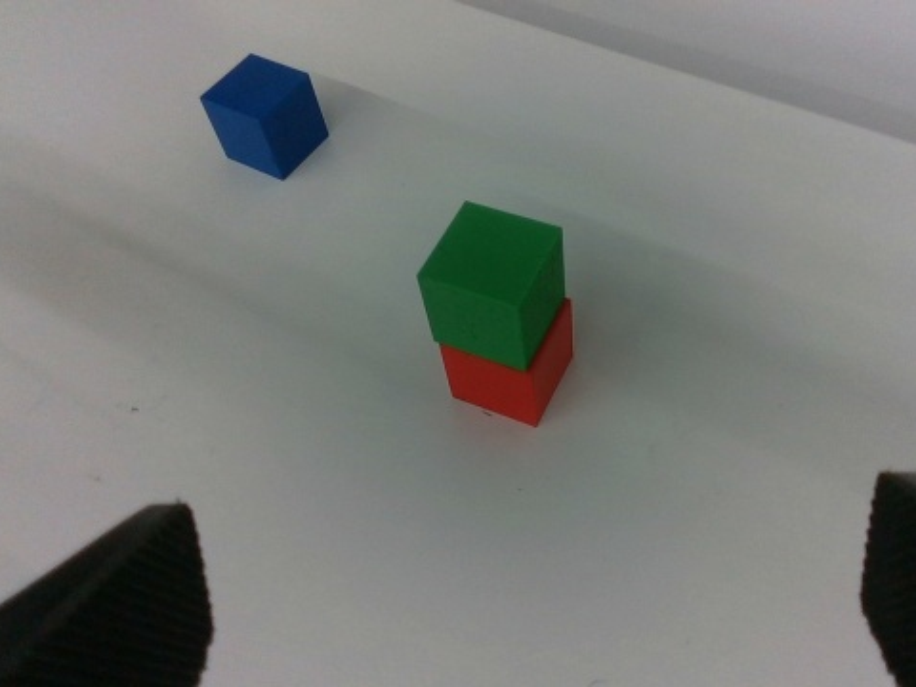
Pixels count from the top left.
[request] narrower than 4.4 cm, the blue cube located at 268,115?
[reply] no
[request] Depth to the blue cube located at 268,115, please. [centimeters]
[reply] approx. 53.2 cm
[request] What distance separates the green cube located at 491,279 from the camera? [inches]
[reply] approx. 14.9 in
